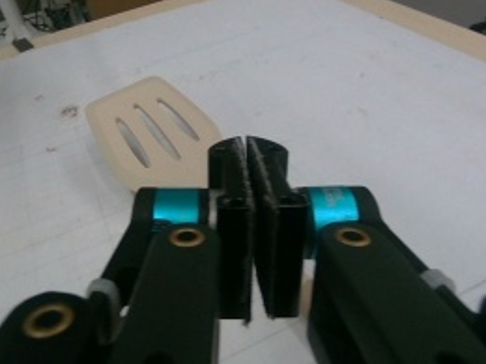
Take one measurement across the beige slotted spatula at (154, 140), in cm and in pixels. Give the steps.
Actual span ≈ 7.5 cm
Edge pixels: (110, 163), (205, 116)
Apparent span = √((205 − 110)² + (163 − 116)²) = 106 px
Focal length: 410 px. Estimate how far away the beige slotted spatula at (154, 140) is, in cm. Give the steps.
Distance = focal length × actual span / apparent span = 410 × 7.5 / 106 = 29.0 cm
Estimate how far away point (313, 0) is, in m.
0.50
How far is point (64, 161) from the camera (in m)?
0.32
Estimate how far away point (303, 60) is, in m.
0.39
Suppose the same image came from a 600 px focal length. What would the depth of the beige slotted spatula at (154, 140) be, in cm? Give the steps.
Distance = focal length × actual span / apparent span = 600 × 7.5 / 106 = 42.5 cm
